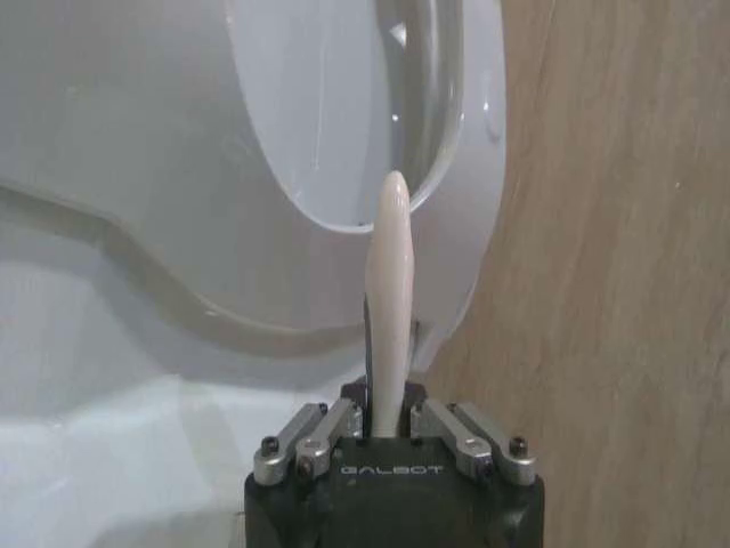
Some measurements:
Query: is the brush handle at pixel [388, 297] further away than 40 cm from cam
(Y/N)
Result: N.
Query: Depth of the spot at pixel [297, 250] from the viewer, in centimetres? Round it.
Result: 26 cm.
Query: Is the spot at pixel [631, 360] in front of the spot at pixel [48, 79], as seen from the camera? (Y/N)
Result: N.
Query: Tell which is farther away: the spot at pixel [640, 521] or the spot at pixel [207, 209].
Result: The spot at pixel [640, 521].
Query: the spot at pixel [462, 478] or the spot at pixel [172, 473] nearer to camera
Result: The spot at pixel [462, 478].
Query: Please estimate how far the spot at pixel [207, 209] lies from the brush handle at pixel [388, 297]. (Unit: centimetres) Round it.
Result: 12 cm.
